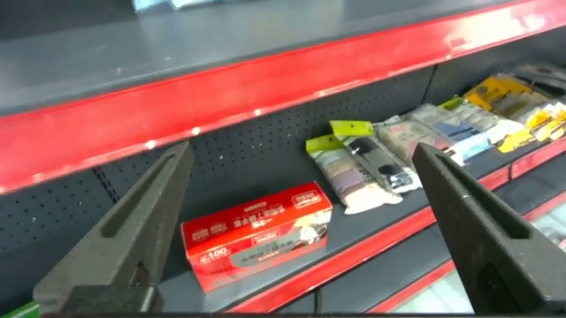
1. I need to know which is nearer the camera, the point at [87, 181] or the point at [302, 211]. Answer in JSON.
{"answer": "point at [302, 211]"}
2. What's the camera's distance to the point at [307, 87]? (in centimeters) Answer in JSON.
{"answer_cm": 23.4}
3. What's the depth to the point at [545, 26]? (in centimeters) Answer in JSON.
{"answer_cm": 33.9}
